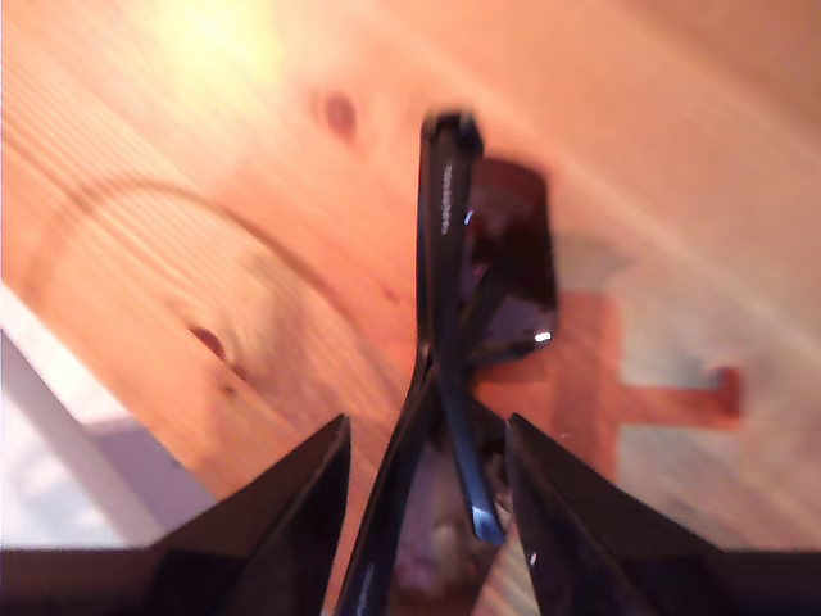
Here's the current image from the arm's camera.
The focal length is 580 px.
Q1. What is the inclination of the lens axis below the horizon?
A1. around 77 degrees

